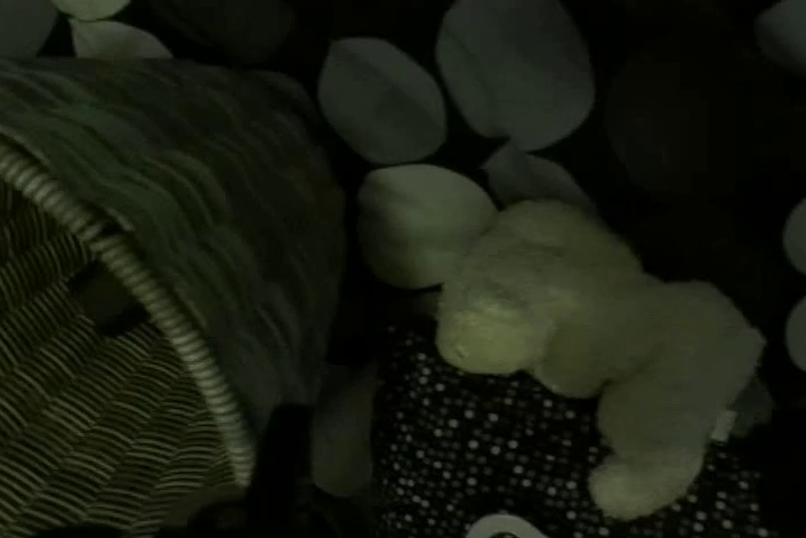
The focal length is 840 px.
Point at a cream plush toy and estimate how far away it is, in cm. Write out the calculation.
Position in the image: (598, 334)
Opposite edges: (485, 233), (707, 445)
Size in the image = √((707 − 485)² + (445 − 233)²) = 307 px
True size ≈ 15.4 cm
Depth = focal length × true size / size in the image = 840 × 15.4 / 307 = 42.1 cm
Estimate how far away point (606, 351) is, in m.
0.42
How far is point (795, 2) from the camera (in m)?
0.37
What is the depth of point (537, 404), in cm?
48.7
